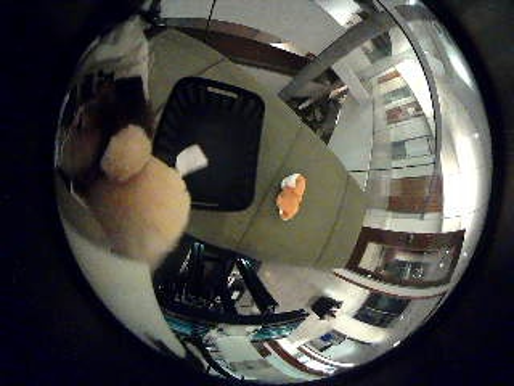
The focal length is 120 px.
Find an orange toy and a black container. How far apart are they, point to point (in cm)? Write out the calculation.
Orange toy: at (291, 195), depth ~ 48.3 cm
Black container: at (211, 145), depth ~ 42.0 cm
Difference across the image ~ 36.9 cm
Depth difference = 48.3 - 42.0 = 6.3 cm
Total distance = sqrt(difference across the image**2 + depth difference**2) = sqrt(36.9**2 + 6.3**2) = 37.4 cm
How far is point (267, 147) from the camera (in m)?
0.537
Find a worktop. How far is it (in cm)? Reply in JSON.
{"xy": [322, 185], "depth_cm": 68.5}
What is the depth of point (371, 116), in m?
3.002
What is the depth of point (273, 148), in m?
0.553
